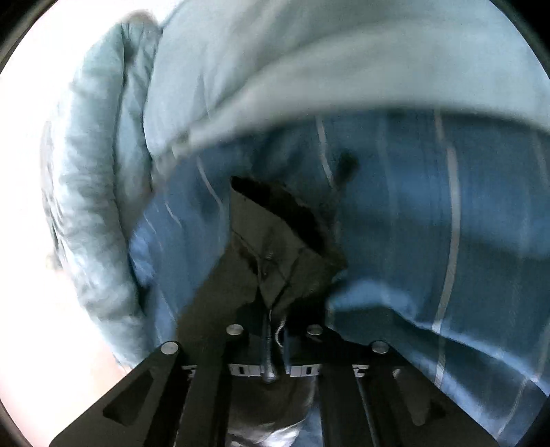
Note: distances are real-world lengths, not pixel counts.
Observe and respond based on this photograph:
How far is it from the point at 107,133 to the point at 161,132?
4.91 inches

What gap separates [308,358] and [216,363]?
1.26 inches

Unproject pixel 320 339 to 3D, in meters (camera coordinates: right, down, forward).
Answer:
(0.017, 0.043, 0.076)

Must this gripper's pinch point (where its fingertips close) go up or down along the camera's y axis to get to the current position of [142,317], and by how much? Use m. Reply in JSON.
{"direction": "down", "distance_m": 0.136}

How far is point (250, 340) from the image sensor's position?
0.073 m

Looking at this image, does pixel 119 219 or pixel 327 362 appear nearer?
pixel 327 362

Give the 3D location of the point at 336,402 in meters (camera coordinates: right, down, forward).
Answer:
(0.016, 0.048, 0.043)

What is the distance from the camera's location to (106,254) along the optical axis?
29.8 centimetres

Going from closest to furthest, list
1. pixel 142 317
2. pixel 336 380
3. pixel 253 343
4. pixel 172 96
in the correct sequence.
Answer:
pixel 336 380 → pixel 253 343 → pixel 172 96 → pixel 142 317

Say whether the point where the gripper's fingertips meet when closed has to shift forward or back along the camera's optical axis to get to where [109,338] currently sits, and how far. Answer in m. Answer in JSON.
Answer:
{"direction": "forward", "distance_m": 0.174}

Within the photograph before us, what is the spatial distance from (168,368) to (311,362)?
0.162 feet

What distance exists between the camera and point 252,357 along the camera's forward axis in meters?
0.065

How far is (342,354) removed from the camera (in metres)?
0.065

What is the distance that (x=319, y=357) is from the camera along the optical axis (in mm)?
65

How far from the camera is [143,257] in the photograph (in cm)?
31.8

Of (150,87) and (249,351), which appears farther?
(150,87)

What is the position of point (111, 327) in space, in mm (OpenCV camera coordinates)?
(-344, 198, 302)

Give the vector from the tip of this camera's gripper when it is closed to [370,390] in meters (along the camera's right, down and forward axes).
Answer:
(0.029, 0.015, -0.080)

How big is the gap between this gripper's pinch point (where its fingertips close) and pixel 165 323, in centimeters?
22.9

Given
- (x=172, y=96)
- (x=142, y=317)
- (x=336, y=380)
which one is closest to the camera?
(x=336, y=380)

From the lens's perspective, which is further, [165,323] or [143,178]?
[143,178]

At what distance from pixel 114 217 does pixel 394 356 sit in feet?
1.437

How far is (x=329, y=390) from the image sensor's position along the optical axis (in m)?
0.049

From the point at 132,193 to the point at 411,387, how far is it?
0.468 metres

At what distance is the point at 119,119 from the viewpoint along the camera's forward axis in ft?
0.947

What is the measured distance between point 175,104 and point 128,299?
14.23 inches

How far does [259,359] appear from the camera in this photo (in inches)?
2.53
